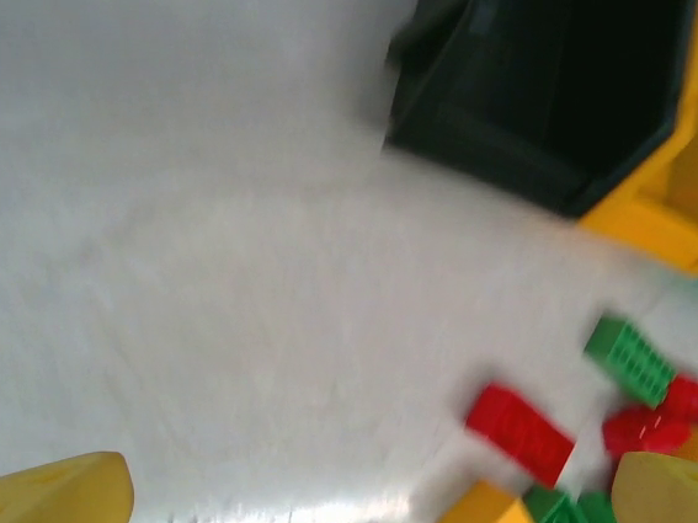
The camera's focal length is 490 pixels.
To separate the red lego at [502, 417] from the gripper, is it good advice to move the red lego at [502, 417] toward the camera image's right?
yes
Hit the black bin at [543, 97] sideways toward the nearest side edge of the frame. Which way is that, left or right?
right
